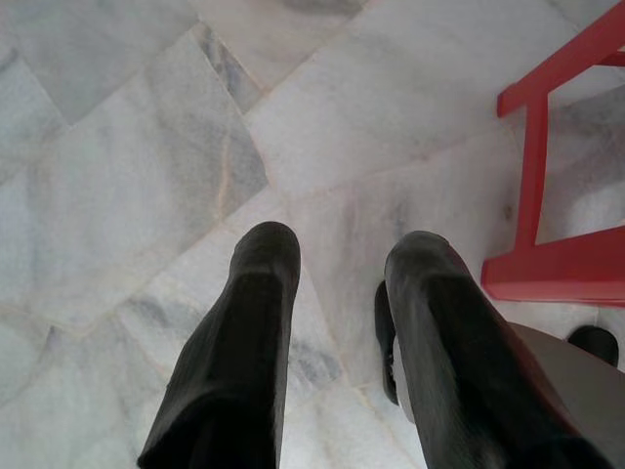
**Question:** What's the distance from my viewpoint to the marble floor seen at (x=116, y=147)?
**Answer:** That's 0.72 meters.

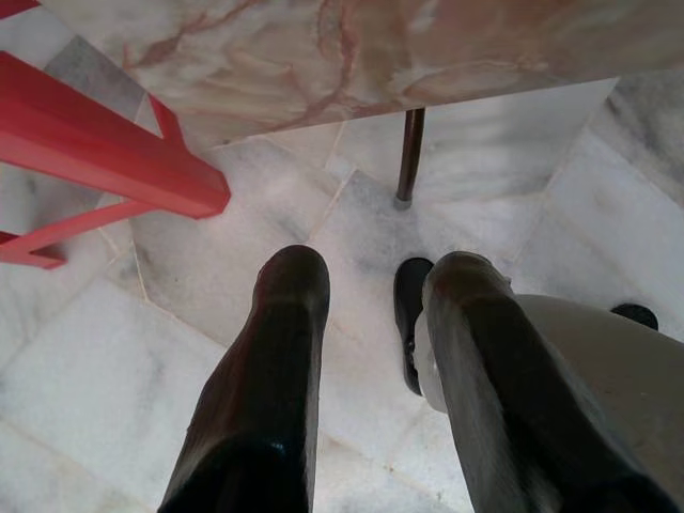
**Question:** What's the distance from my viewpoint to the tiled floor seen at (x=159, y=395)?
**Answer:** That's 0.67 meters.

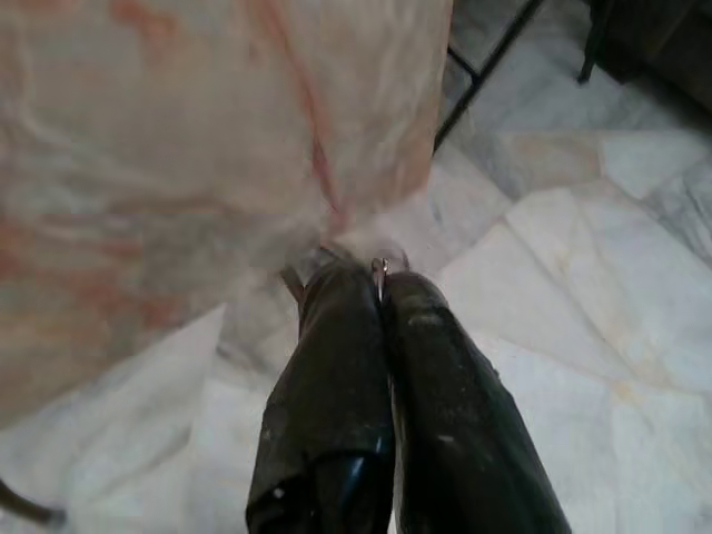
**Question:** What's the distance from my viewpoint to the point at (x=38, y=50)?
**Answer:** That's 0.23 meters.

